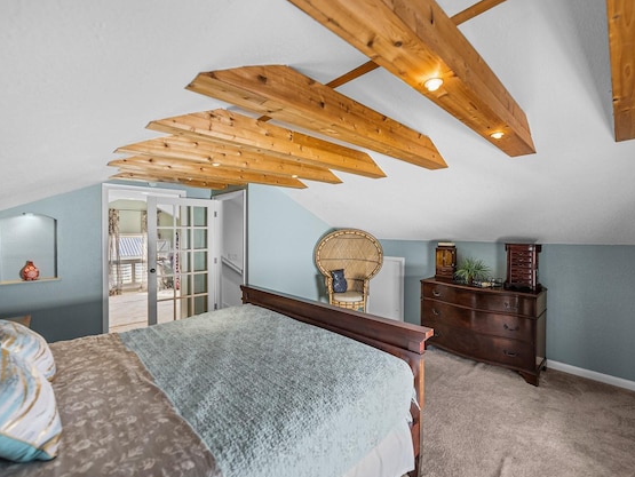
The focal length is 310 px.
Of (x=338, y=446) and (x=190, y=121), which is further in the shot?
(x=190, y=121)

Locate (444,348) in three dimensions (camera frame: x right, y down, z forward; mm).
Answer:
(1437, 1236, 3461)

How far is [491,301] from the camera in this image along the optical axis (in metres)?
3.07

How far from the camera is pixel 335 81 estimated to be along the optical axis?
176 centimetres

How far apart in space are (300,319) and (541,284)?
2630mm

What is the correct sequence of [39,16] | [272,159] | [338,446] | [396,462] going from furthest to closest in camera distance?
[272,159] > [396,462] > [338,446] > [39,16]

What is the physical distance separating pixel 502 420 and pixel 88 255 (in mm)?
4386

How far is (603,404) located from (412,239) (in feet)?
8.04

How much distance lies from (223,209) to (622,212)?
176 inches

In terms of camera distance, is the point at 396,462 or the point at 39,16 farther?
the point at 396,462

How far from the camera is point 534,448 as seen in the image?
2027mm

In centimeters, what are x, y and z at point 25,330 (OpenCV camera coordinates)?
(-152, 48, 169)

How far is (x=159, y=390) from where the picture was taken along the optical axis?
1.49 meters

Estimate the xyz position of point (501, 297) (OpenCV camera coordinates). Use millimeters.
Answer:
(1820, 585, 3006)

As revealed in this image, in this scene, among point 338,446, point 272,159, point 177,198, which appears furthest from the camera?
point 177,198

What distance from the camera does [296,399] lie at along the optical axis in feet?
4.51

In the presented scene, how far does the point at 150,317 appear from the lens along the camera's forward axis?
13.0 ft

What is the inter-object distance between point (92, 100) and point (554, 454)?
3.17 meters

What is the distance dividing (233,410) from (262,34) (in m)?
1.44

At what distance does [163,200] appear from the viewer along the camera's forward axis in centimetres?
401

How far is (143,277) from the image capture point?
25.4 feet

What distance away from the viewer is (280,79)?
59.4 inches

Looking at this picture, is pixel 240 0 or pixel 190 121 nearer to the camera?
pixel 240 0
